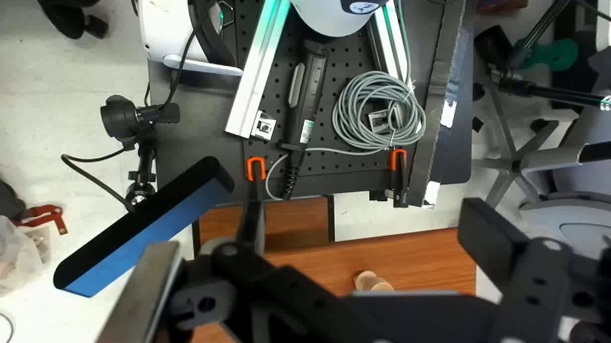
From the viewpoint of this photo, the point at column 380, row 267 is 68.8 cm away.
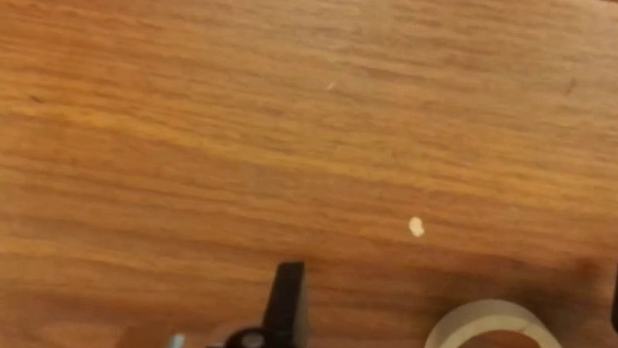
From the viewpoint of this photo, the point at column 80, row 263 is 18.1 cm away.
